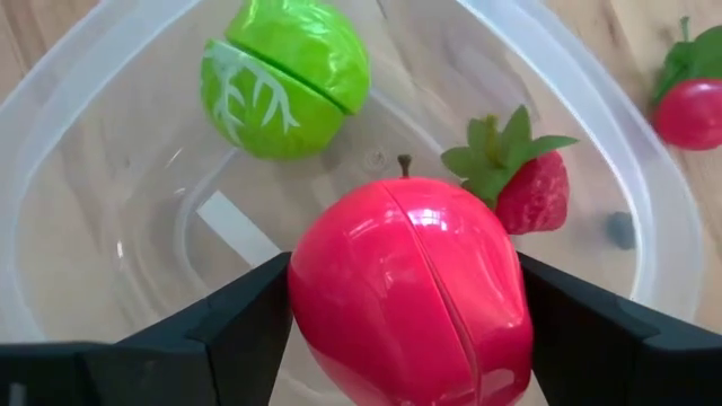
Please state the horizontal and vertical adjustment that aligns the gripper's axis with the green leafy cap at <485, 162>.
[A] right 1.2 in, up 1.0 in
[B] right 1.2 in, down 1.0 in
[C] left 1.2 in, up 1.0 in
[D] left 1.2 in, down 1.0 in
[A]
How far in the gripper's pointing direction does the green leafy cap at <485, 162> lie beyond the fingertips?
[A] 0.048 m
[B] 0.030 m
[B]
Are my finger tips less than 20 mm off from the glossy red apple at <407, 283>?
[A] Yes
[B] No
[B]
